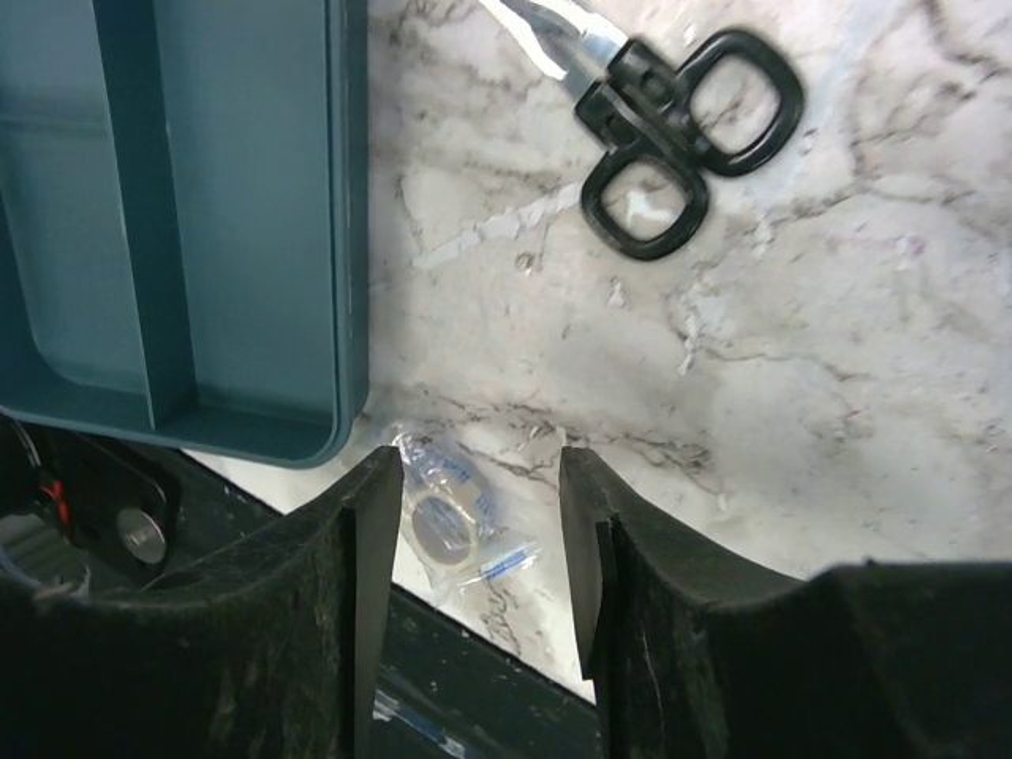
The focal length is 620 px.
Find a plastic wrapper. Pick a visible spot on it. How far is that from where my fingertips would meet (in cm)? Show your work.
Where the fingertips would meet: at (480, 459), depth ≈ 14.9 cm
Plastic wrapper: at (459, 525), depth ≈ 23.3 cm
Forward = object depth - fingertip depth = 23.3 - 14.9 = 8.4 cm
Right of the fingertips ≈ -1.2 cm
Down from the fingertips ≈ 3.5 cm
Straight-line distance = √(forward² + right² + down²) = √(8.4² + (-1.2)² + 3.5²) = 9.2 cm
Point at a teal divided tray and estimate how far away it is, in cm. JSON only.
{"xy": [184, 138], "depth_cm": 21.1}
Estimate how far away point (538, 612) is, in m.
0.236
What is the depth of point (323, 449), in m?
0.210
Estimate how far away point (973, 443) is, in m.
0.164
